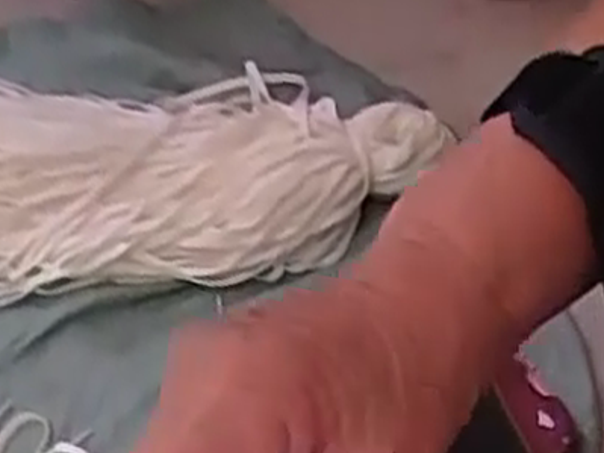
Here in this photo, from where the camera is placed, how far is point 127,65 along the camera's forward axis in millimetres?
1167

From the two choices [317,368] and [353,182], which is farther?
[353,182]

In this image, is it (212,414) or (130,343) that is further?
(130,343)

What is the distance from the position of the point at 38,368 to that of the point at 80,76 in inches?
14.99

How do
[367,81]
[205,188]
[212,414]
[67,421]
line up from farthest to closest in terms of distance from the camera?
[367,81], [205,188], [67,421], [212,414]

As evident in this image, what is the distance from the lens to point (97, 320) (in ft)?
3.108

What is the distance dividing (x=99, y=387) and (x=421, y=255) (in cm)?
63.2

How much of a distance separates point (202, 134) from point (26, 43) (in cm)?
25.0

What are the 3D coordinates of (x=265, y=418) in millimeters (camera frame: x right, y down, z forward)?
(-8, 43, 269)

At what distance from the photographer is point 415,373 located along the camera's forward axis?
293 millimetres

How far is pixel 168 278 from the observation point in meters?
0.972

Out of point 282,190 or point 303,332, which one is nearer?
point 303,332

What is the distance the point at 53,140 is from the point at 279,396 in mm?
789

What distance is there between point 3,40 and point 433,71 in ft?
1.423

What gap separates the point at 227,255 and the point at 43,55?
360 mm

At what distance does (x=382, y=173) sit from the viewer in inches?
40.16

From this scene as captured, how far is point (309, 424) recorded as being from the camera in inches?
10.82

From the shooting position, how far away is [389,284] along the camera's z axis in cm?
30.6

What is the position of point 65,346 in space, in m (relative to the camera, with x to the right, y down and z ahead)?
(-0.179, 0.091, 0.928)

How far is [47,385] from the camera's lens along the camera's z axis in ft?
3.007

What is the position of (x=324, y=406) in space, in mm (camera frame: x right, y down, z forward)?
(5, 41, 276)

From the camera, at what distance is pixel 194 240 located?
980mm

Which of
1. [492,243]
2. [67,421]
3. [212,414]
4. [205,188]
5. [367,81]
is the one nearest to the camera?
[212,414]
